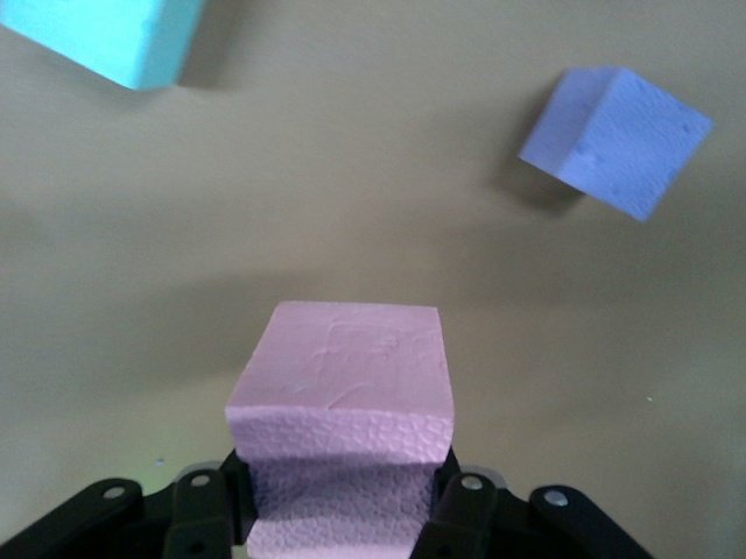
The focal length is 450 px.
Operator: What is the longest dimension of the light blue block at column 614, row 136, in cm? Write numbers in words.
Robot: Eight centimetres.
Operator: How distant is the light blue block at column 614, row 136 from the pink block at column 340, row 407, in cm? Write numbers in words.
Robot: Twenty centimetres.
